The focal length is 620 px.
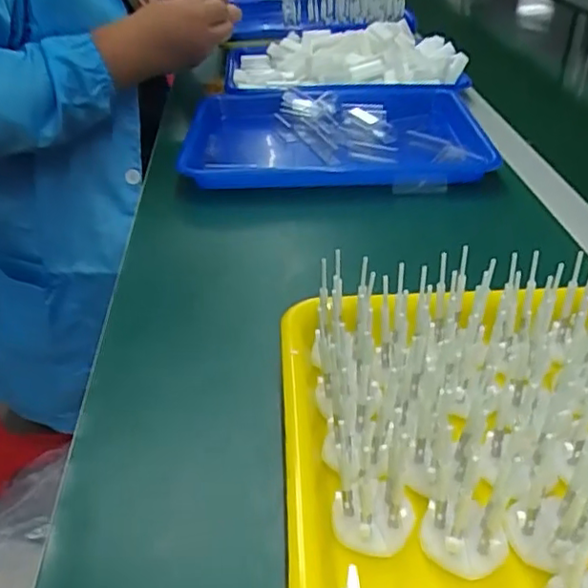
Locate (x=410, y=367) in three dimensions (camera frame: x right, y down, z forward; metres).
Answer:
(0.066, 0.041, 0.347)

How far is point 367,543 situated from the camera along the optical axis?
0.283 m

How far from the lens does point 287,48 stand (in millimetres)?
960

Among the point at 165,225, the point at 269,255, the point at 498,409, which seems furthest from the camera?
the point at 165,225

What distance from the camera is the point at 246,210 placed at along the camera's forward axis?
2.039ft

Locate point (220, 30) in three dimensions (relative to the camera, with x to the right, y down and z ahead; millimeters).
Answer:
(-94, -334, 781)

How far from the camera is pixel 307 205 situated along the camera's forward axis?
1.997ft

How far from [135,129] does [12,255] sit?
25.2cm

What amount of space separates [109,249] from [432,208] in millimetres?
477

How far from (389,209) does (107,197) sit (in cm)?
42.4

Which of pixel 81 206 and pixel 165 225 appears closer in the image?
pixel 165 225

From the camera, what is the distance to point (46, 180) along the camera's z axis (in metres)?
0.815

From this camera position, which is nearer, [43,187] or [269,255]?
[269,255]

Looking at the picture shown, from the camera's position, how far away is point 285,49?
96.3 centimetres

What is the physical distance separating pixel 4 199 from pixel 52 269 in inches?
4.37

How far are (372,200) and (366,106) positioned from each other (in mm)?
225

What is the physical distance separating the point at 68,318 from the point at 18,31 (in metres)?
0.393

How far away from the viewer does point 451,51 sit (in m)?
0.886

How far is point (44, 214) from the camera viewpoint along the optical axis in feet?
2.766

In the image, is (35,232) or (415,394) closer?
(415,394)

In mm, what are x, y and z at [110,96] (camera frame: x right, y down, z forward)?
(-225, -242, 758)

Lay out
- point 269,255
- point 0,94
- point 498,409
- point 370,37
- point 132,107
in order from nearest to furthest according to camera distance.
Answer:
1. point 498,409
2. point 269,255
3. point 0,94
4. point 132,107
5. point 370,37

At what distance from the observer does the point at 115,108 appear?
0.769m
